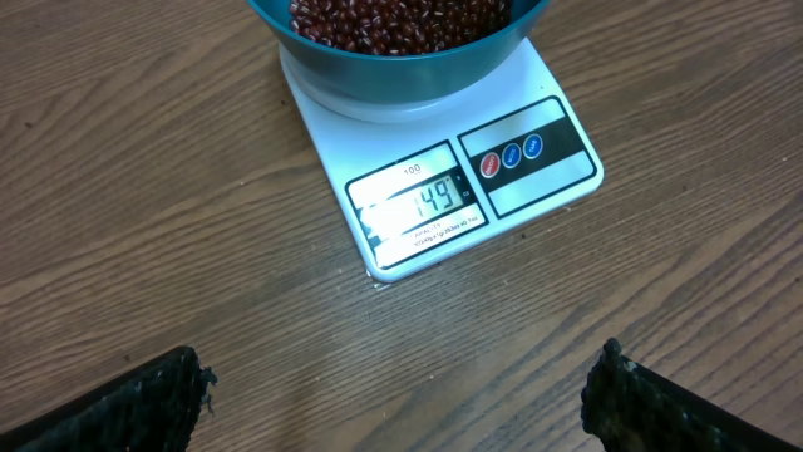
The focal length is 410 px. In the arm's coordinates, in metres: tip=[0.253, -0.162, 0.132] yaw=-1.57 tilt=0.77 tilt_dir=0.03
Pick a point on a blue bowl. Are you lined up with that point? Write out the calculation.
Blue bowl: at (419, 77)
Going straight down, the gripper lands at: (408, 364)
Error right in the picture ≈ 0.006 m
Error up in the picture ≈ 0.122 m
Picture right, in the arm's axes = (cos(yaw), sin(yaw)) = (cos(-1.57), sin(-1.57)) = (0.001, -1.000)
Picture up, in the arm's axes = (-sin(yaw), cos(yaw)) = (1.000, 0.001)
Move = error right × picture right + error up × picture up = 0.006 × (0.001, -1.000) + 0.122 × (1.000, 0.001) = (0.122, -0.006) m
Goal = tip + move = (0.253, -0.162) + (0.122, -0.006) = (0.375, -0.168) m
Distance to move = √(0.122² + (-0.006)²) = 0.122 m
Lined up (within 0.02 m)? 0.122 ≥ 0.02, so no
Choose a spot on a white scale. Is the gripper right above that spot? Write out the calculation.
White scale: at (449, 167)
Going straight down, the gripper lands at: (408, 364)
Error right in the picture ≈ 0.024 m
Error up in the picture ≈ 0.110 m
Picture right, in the arm's axes = (cos(yaw), sin(yaw)) = (cos(-1.57), sin(-1.57)) = (0.001, -1.000)
Picture up, in the arm's axes = (-sin(yaw), cos(yaw)) = (1.000, 0.001)
Move = error right × picture right + error up × picture up = 0.024 × (0.001, -1.000) + 0.110 × (1.000, 0.001) = (0.110, -0.024) m
Goal = tip + move = (0.253, -0.162) + (0.110, -0.024) = (0.363, -0.186) m
Distance to move = √(0.110² + (-0.024)²) = 0.113 m
Lined up (within 0.02 m)? 0.113 ≥ 0.02, so no
